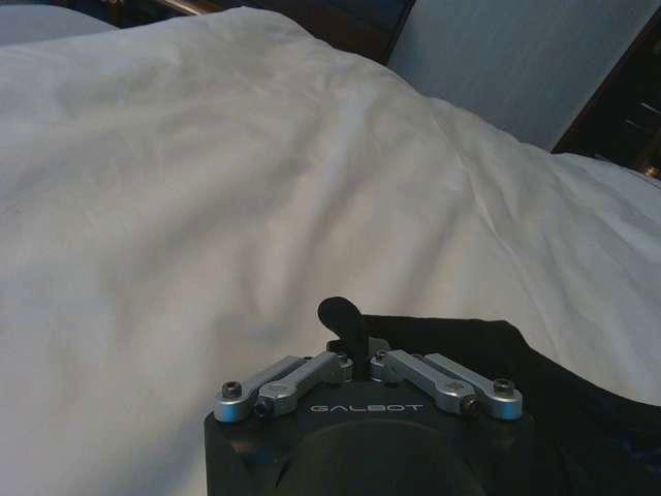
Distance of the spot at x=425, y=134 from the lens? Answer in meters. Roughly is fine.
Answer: 0.65 m
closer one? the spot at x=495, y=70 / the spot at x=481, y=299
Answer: the spot at x=481, y=299
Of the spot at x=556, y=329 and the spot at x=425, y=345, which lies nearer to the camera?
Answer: the spot at x=425, y=345
